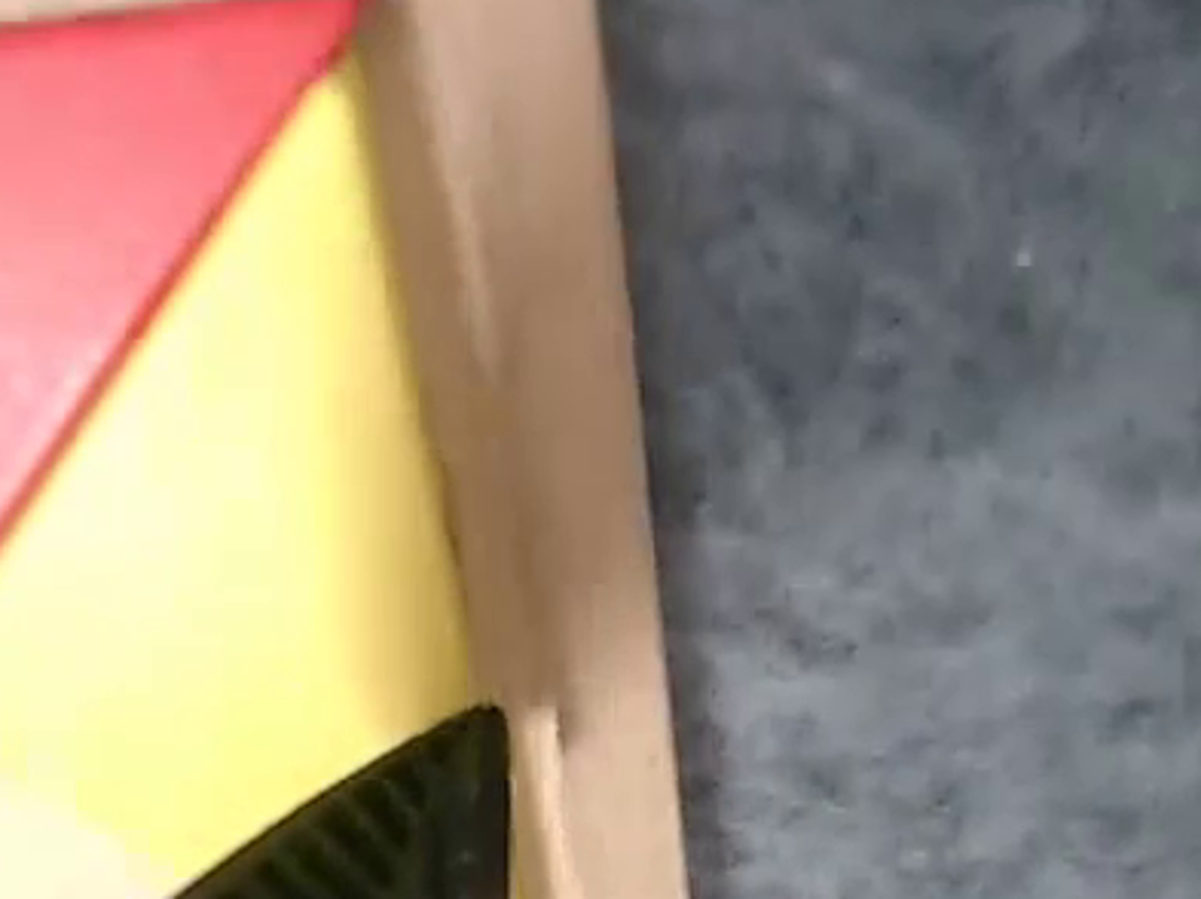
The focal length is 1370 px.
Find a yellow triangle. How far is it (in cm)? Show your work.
Location: (215, 613)
Edge pixels: (114, 382), (459, 614)
Size in pixels = √((459 - 114)² + (614 - 382)²) = 416 px
True size ≈ 3.3 cm
Distance = focal length · true size / size in pixels = 1370 · 3.3 / 416 = 10.9 cm
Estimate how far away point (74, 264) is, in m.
0.10
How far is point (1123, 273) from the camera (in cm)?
10.9
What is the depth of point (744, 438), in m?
0.12
